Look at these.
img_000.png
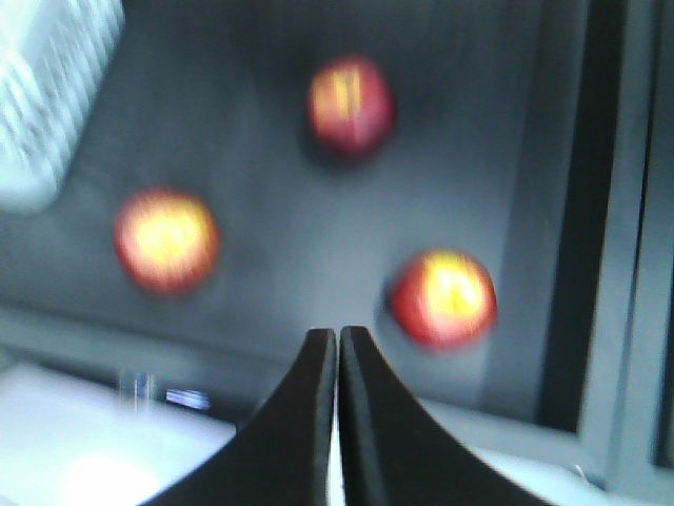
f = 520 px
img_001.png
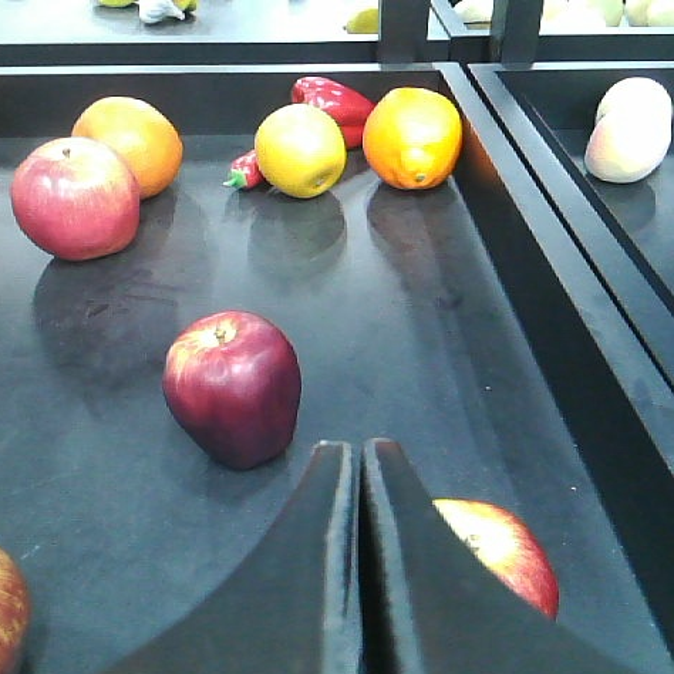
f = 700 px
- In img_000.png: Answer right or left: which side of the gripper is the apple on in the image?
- right
